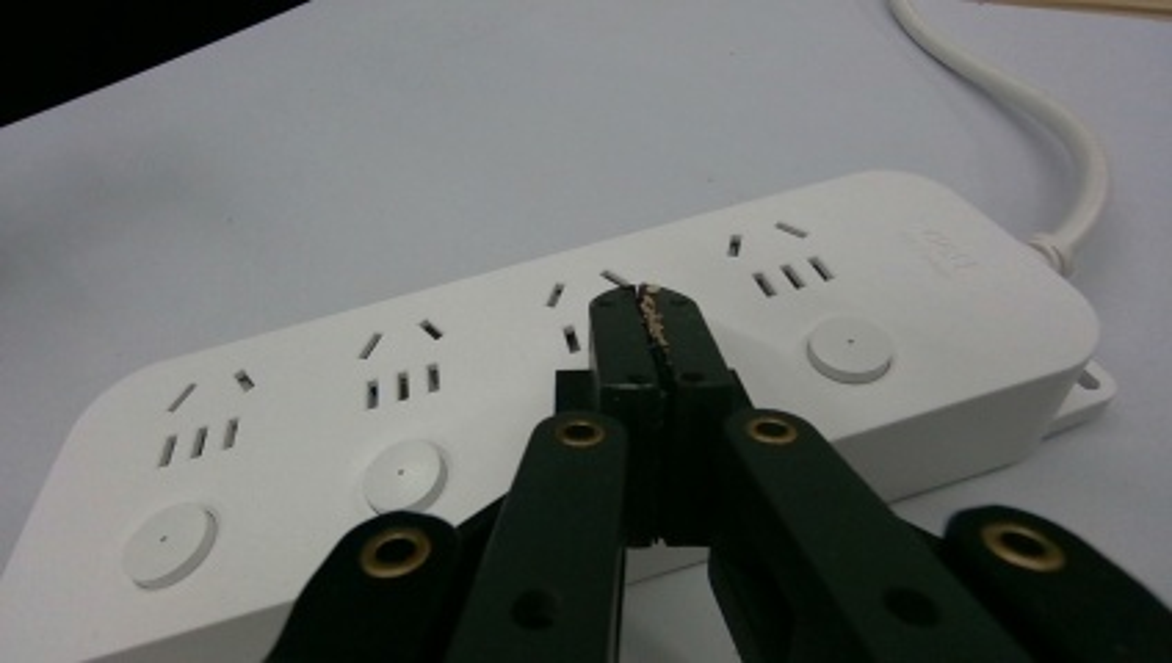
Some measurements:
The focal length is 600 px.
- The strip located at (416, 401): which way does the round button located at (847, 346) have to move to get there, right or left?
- left
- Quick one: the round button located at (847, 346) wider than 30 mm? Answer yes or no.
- no
